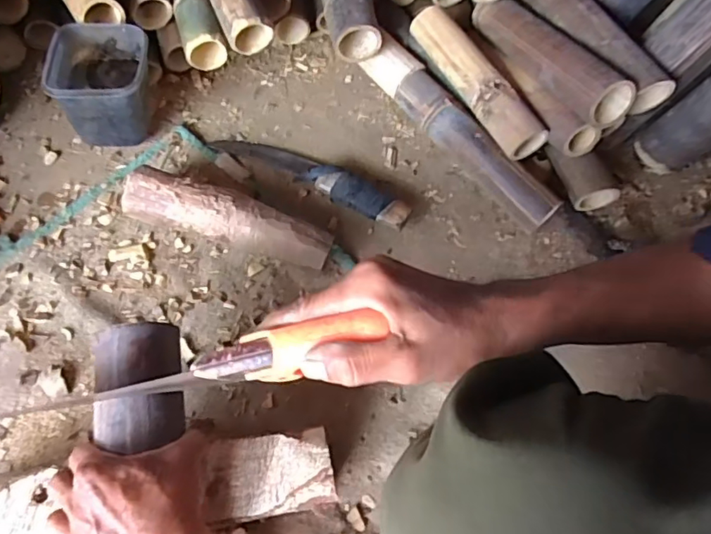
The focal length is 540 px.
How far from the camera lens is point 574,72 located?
0.628m

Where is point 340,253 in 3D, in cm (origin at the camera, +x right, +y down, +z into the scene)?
(-2.2, -2.1, 67.7)

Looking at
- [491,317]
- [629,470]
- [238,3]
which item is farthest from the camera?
[238,3]

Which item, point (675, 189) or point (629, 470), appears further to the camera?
point (675, 189)

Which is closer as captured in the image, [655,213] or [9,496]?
[9,496]

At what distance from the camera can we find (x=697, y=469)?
0.716 feet

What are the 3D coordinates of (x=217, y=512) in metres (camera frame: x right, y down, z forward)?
(-0.128, 0.219, 0.505)

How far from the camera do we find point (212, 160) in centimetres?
70.6

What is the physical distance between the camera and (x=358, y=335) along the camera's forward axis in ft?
1.107

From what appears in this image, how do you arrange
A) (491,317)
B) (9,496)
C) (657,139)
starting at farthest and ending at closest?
(657,139) → (9,496) → (491,317)

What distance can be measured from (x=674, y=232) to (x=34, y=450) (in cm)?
79.8

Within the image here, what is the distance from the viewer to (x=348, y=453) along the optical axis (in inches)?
23.13

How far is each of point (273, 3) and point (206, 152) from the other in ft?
0.750

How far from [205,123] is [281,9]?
0.194 metres

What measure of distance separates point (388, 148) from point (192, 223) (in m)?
0.292

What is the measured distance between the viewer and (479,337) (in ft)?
1.130

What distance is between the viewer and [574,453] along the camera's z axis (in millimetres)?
204

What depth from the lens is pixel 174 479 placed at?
41.1cm

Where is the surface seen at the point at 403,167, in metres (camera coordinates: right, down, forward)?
(0.061, -0.139, 0.736)

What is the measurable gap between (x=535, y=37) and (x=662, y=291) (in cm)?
43.5

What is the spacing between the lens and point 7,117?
2.290 ft

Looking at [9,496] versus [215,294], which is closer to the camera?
[9,496]

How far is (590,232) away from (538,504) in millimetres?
577
